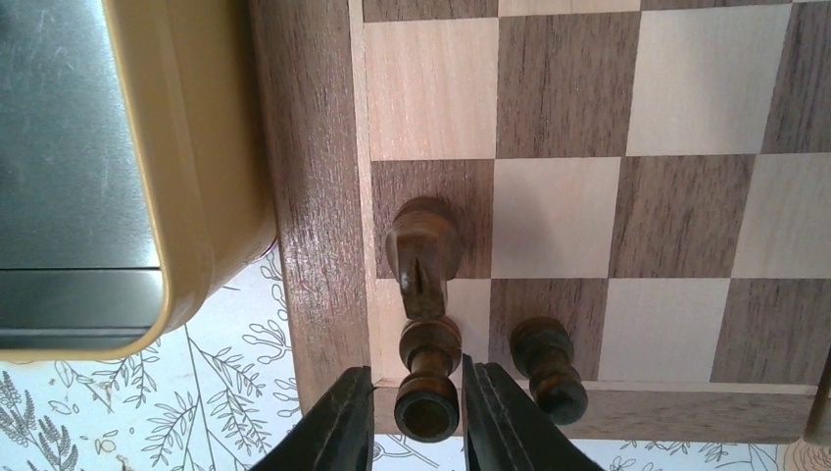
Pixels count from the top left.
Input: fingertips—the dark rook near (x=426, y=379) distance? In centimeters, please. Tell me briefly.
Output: From the fingertips, the distance to the dark rook near (x=426, y=379) comes to 0.8 cm.
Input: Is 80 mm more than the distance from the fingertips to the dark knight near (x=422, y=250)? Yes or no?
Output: yes
